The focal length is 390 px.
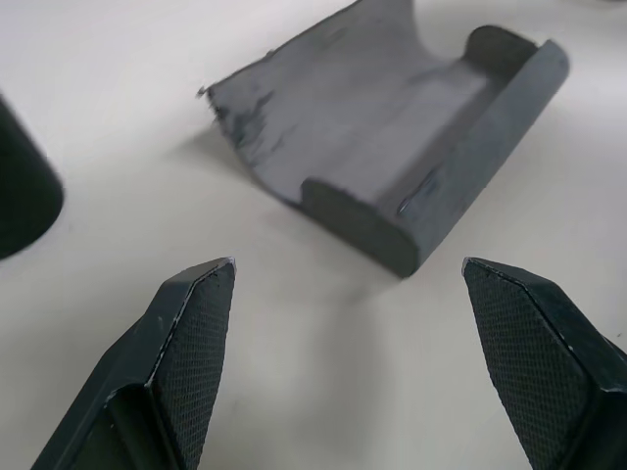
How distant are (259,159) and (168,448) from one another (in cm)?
14.5

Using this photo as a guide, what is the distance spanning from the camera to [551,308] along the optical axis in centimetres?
6.9

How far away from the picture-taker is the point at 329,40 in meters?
0.207

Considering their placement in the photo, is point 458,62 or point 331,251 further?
point 458,62

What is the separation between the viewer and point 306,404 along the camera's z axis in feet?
0.394

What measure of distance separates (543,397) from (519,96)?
0.147 m

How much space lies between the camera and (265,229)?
168mm

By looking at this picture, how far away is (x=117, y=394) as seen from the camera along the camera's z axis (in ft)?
0.185

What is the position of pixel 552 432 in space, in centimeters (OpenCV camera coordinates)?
(4.1, 3.4, 6.6)

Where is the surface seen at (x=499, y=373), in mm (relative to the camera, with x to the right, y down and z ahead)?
(41, 30, 85)

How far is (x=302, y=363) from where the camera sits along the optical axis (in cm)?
12.9

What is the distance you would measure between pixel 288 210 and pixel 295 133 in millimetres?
49

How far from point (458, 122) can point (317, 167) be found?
0.264 feet

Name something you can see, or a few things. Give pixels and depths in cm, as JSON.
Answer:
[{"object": "case", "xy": [392, 166], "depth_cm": 18.7}]

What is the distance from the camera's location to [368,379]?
12.6 centimetres

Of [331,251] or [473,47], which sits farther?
[473,47]

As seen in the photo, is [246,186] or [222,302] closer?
[222,302]

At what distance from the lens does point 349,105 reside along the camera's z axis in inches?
8.40
